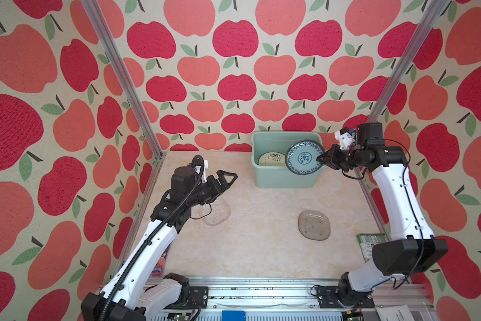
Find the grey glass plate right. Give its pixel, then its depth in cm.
(313, 224), 94.1 cm
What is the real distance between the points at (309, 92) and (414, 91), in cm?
41.7
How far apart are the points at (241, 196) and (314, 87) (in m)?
0.639
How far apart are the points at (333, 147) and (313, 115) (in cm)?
48.1
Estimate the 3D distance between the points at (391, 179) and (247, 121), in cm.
77.0
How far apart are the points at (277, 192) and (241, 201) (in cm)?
19.2
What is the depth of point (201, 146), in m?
1.239
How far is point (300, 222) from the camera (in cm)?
94.0
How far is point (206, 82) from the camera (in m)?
0.950
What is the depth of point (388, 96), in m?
0.957
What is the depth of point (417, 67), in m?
0.811
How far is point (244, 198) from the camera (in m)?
1.039
